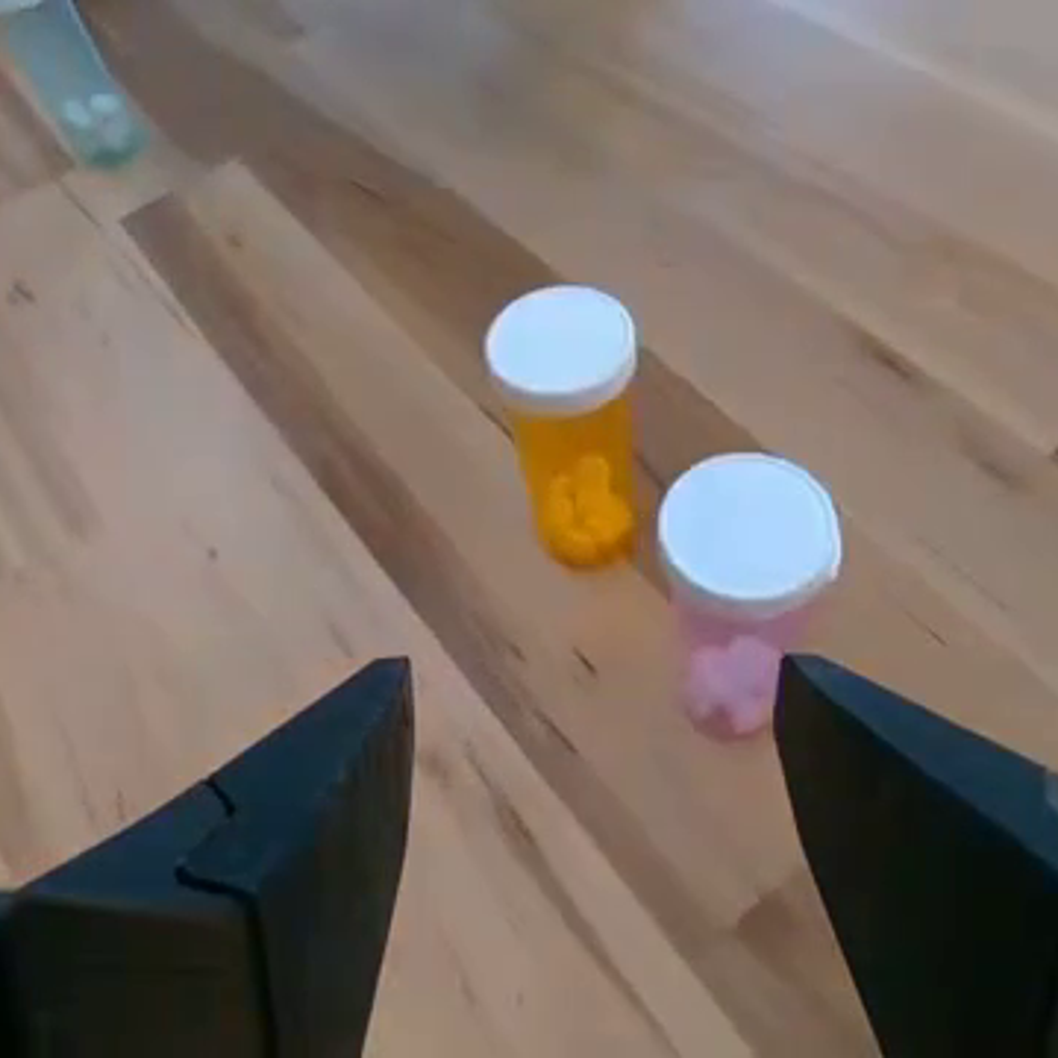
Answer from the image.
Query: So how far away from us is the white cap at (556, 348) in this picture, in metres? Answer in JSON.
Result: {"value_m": 0.166}
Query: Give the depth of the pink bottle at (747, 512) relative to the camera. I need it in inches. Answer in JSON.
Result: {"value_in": 5.7}
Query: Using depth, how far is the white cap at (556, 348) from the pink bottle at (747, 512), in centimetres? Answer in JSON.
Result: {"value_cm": 4.5}
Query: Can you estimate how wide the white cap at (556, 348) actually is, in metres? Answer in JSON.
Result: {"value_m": 0.026}
